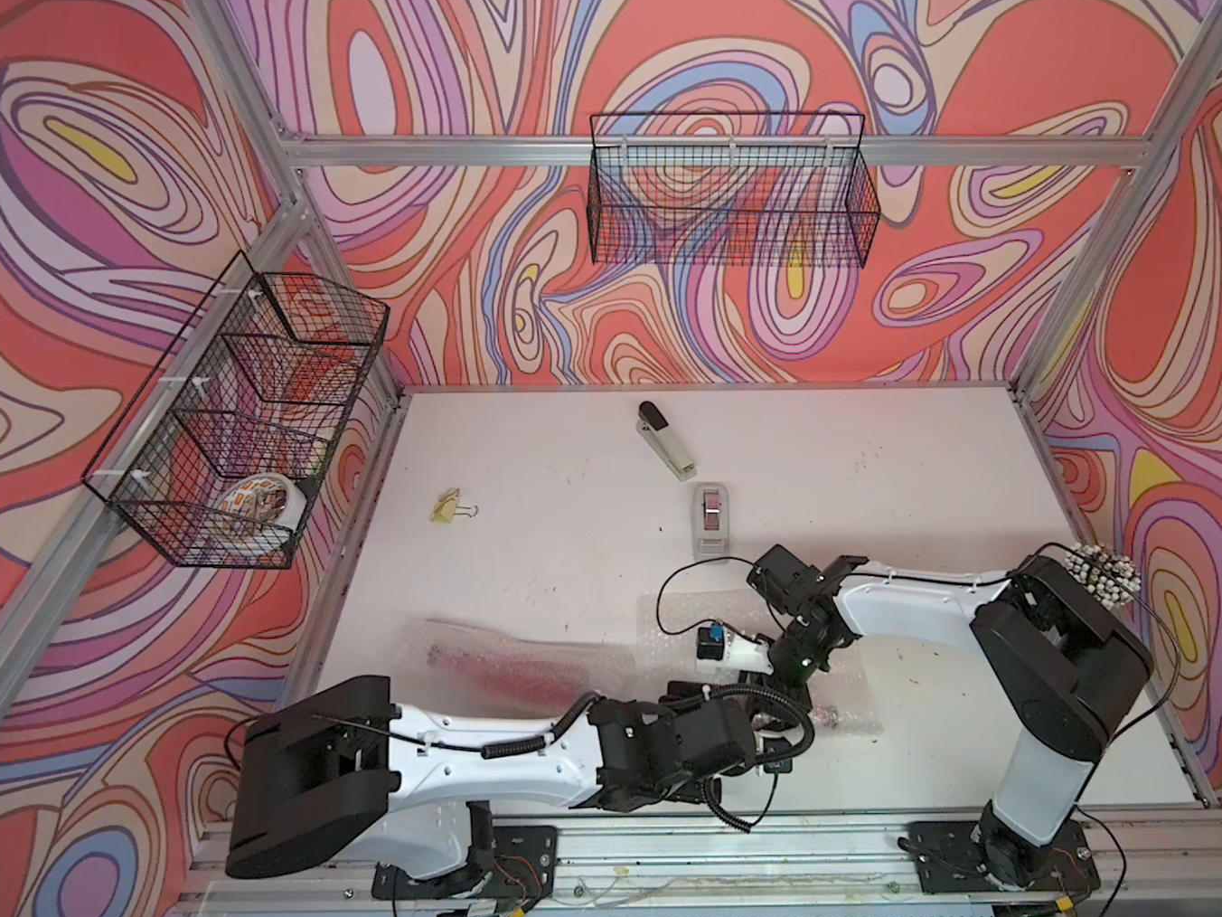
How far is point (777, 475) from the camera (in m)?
1.10
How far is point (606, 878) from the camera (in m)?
0.74
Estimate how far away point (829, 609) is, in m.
0.67
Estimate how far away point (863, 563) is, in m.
0.68
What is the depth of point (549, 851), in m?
0.75
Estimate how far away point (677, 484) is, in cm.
109.6
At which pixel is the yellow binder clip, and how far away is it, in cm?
(447, 506), 104.0 cm
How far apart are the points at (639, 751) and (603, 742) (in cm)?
4.0
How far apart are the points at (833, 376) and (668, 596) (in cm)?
65.6
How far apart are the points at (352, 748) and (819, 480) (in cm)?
79.3
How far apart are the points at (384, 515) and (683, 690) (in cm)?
59.4
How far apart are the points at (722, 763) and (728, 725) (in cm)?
4.1
